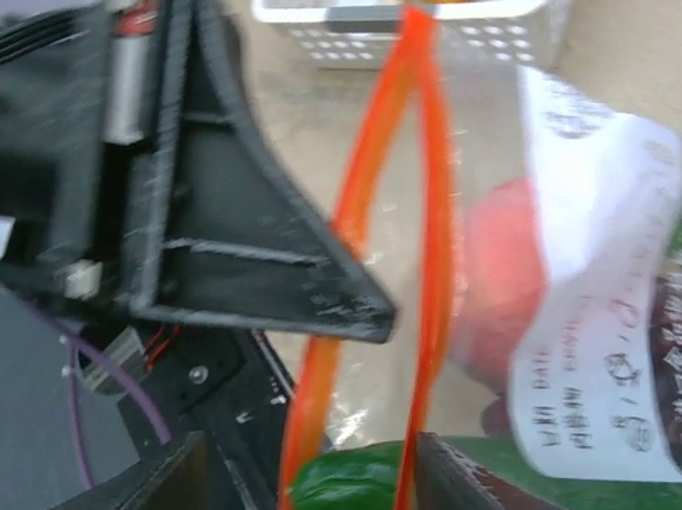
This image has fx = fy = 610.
Is the white basket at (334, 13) less than 14 cm from the gripper's fingertips? Return a boolean.
=> False
